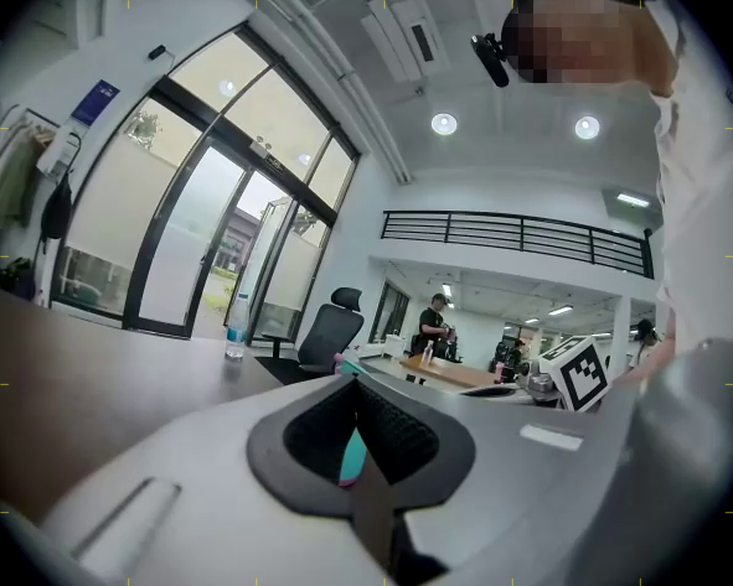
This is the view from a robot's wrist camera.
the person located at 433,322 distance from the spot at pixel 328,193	2.9 meters
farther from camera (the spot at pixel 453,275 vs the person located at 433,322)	the spot at pixel 453,275
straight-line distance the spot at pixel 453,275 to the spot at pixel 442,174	2.6 meters
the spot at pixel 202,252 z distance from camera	1.7 meters
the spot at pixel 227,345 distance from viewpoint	0.5 meters
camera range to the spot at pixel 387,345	6.5 meters
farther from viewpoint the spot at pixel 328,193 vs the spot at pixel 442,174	the spot at pixel 442,174
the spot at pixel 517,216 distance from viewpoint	3.0 meters
